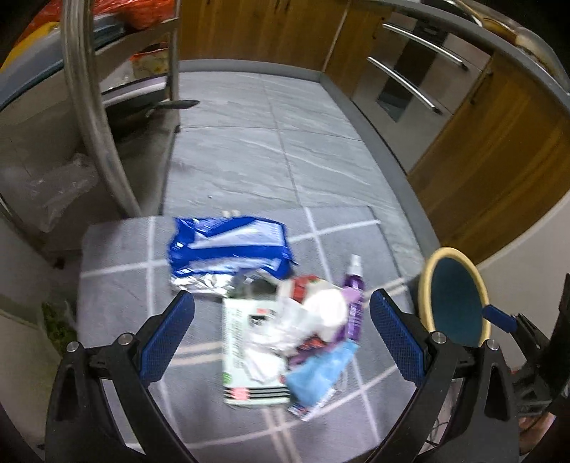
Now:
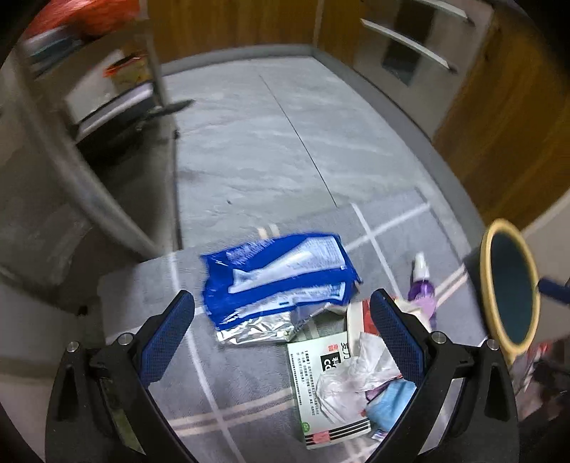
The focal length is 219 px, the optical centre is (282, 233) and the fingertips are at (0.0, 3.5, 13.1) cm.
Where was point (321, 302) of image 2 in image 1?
[258, 268]
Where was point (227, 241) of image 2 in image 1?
[197, 214]
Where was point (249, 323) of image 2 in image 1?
[199, 277]
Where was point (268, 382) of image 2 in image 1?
[204, 331]
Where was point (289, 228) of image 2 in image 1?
[248, 213]
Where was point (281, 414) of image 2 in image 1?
[210, 365]
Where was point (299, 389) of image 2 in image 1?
[227, 339]
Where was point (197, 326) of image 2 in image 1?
[159, 274]
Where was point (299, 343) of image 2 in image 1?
[235, 300]
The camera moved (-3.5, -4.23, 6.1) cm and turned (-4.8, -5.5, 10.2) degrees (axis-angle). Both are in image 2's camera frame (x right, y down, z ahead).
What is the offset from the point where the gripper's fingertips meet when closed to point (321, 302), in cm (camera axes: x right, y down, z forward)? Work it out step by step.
Same point in image 1: (258, 268)
Lens distortion: small
Corrected for the turn = (258, 268) rotated by (4.8, 5.5, -10.2) degrees = (284, 251)
Disparity in y = 251 − 302 = -51 px
Pixels from centre = 251 − 233 = 18 px
Depth = (focal length × move down − pixels from centre × move ahead) ÷ disparity = (219 × (-4.23) − 18 × 6.1) ÷ (-51) = (-926.37 − 109.8) ÷ (-51) = -1036.17 ÷ (-51) = 20.3 cm
Right of the camera ≈ 3.9 cm
Down from the camera ≈ 6.7 cm
Offset = (right, down, depth) − fingertips = (3.9, 6.7, 20.3) − (0.0, 3.5, 13.1) = (3.9, 3.2, 7.2) cm
Between the fingers? no
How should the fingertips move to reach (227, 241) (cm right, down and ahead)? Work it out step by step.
Same point in image 1: (197, 214)
Lens distortion: small
Corrected for the turn = (197, 214) rotated by (4.8, 5.5, -10.2) degrees = (216, 210)
Disparity in y = 210 − 241 = -31 px
Pixels from centre = 210 − 233 = -23 px
Depth = (focal length × move down − pixels from centre × move ahead) ÷ disparity = (219 × (-4.23) − (-23) × 6.1) ÷ (-31) = (-926.37 − (-140.3)) ÷ (-31) = -786.07 ÷ (-31) = 25.4 cm
Right of the camera = (x − centre x) × depth ÷ focal length = (227 − 282) × 25.4 ÷ 219 = -6.4 cm
Down from the camera = (y − centre y) × depth ÷ focal length = (241 − 233) × 25.4 ÷ 219 = 0.9 cm
Offset = (right, down, depth) − fingertips = (-6.4, 0.9, 25.4) − (0.0, 3.5, 13.1) = (-6.4, -2.6, 12.3) cm
Between the fingers? no
